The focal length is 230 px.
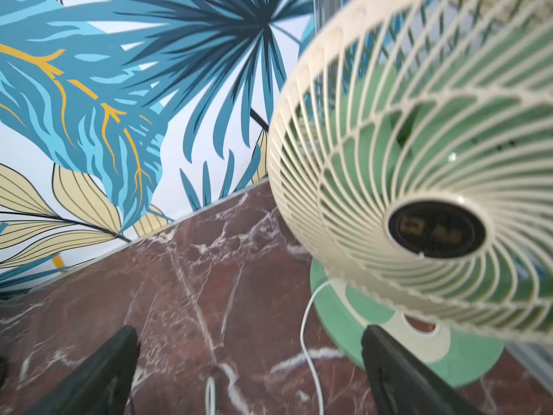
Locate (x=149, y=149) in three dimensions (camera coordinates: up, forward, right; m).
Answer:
(0.105, 0.428, -0.249)

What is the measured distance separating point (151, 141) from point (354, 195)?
1.335 feet

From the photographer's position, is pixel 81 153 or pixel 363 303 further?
pixel 81 153

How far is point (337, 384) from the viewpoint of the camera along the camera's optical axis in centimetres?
28.5

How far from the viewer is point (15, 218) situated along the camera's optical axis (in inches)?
15.28

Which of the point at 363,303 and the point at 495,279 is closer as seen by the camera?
the point at 495,279

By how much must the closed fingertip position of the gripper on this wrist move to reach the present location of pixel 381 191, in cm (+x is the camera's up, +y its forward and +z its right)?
(5.9, 5.4, 7.3)

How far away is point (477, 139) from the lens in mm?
117

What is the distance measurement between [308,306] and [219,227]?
23.0cm

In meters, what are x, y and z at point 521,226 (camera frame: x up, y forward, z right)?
(-0.008, 0.128, 0.117)

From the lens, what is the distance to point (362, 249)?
0.621 ft

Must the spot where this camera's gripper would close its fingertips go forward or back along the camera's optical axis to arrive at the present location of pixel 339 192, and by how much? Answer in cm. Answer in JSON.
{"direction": "forward", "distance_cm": 7.7}

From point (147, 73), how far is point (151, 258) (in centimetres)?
32.2

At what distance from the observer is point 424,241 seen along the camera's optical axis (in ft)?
0.499

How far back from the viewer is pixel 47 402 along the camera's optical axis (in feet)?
0.177

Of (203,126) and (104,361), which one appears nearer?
(104,361)

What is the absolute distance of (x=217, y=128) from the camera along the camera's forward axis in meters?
0.463

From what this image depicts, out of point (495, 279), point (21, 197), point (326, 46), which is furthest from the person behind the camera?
point (21, 197)

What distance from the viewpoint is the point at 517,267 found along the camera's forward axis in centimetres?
14.3

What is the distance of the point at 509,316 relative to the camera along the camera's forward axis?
6.48 inches

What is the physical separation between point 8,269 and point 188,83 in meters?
0.534

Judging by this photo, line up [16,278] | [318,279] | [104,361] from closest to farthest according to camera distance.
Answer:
[104,361] → [318,279] → [16,278]

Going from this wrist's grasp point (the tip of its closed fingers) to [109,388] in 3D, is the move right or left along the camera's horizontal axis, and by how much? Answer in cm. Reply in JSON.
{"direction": "left", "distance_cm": 4.6}

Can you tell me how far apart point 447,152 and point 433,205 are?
0.029 meters

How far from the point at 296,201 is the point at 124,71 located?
0.356 m

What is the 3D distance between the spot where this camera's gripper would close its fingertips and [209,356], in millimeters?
285

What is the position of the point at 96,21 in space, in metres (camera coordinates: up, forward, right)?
(0.246, 0.298, -0.255)
